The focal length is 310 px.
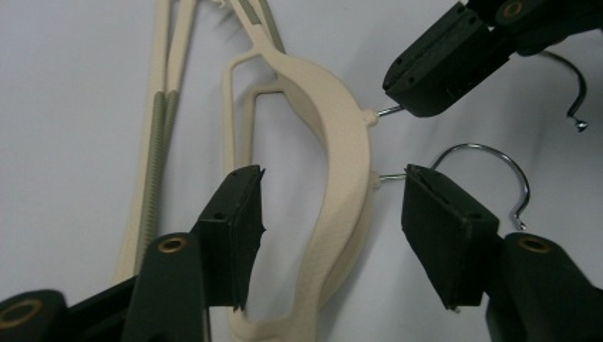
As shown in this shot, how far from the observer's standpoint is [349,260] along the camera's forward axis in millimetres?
136

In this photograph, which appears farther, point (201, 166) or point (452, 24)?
point (201, 166)

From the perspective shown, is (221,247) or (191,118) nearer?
(221,247)

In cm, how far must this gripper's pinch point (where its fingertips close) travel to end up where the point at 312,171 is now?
5.8

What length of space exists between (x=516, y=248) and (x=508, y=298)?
0.40 inches

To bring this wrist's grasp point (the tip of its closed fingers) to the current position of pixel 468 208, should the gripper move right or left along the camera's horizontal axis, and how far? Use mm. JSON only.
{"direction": "right", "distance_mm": 29}

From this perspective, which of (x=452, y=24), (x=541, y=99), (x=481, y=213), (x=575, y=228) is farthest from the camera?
(x=541, y=99)

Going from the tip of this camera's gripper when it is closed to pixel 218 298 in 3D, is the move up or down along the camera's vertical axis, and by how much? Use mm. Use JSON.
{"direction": "down", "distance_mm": 24}

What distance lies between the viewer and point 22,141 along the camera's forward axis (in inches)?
7.66

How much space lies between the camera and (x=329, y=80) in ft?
0.469

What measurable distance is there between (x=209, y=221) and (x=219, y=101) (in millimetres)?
146

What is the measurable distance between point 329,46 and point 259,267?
159 mm

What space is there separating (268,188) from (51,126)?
15.3 cm

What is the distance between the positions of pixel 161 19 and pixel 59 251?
0.620ft

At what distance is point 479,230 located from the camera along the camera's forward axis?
6.6 centimetres

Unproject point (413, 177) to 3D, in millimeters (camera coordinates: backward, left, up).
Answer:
(-89, -32, -2)

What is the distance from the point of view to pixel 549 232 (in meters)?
0.146

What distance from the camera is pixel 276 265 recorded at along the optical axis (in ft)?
0.480

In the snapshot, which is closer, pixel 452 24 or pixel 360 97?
pixel 452 24

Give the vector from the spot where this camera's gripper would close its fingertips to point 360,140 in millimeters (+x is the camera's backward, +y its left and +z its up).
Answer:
(-12, -14, 20)

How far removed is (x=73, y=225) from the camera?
0.536 feet

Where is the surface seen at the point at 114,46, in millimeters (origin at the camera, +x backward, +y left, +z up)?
(-237, 145, 96)

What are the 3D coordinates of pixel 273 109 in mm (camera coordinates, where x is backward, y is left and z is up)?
(-195, 18, 39)

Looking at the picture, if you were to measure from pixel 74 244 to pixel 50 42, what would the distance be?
0.185 meters

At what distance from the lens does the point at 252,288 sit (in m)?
0.142

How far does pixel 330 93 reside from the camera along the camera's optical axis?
140 millimetres

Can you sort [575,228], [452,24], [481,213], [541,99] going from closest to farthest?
[481,213] < [452,24] < [575,228] < [541,99]
